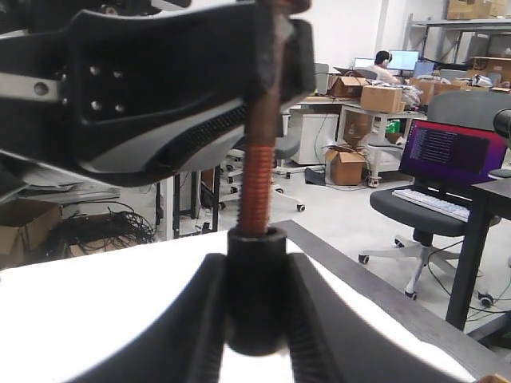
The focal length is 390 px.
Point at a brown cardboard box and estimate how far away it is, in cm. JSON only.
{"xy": [345, 165], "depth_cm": 346.2}
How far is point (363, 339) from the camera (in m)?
0.074
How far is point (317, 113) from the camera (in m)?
3.787
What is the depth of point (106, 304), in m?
0.589
